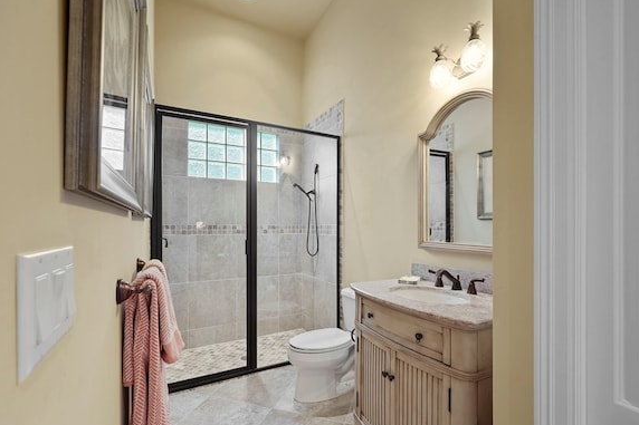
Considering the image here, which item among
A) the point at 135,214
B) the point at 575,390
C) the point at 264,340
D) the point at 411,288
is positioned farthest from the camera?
the point at 264,340

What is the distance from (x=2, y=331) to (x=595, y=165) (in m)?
0.96

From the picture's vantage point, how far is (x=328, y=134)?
2.94m

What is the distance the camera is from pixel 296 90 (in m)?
3.55

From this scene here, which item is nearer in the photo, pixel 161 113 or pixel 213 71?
pixel 161 113

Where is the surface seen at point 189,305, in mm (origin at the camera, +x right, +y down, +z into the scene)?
(-1148, 819, 2796)

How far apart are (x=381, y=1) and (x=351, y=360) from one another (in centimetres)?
263

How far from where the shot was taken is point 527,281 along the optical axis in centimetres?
73

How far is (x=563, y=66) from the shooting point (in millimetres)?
673

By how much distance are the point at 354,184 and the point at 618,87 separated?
2047mm

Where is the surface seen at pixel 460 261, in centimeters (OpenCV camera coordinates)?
(77, 27, 173)

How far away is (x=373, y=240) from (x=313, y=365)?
977 mm

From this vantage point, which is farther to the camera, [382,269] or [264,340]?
[264,340]

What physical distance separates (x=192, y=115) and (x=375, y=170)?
1463 mm

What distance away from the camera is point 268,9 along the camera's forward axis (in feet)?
10.2

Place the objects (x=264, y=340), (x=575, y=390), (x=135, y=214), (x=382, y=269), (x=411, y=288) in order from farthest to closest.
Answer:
(x=264, y=340)
(x=382, y=269)
(x=411, y=288)
(x=135, y=214)
(x=575, y=390)

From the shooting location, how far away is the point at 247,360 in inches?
102

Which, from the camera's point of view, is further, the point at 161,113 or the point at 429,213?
the point at 161,113

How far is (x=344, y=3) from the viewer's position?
283 centimetres

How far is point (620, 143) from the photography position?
654 mm

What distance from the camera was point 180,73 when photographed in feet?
9.70

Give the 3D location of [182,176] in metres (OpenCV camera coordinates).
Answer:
(-1.15, -0.30, 2.67)

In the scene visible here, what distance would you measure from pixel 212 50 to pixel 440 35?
2.21 meters
